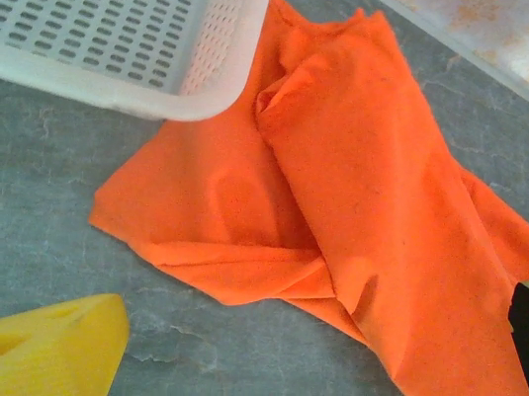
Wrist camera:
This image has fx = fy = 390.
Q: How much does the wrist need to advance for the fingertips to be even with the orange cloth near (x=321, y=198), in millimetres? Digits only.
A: 180
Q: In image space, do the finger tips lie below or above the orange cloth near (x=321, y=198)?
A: below
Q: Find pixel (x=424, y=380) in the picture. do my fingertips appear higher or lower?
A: higher
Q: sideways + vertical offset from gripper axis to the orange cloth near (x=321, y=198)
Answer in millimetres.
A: right: 4, down: 80
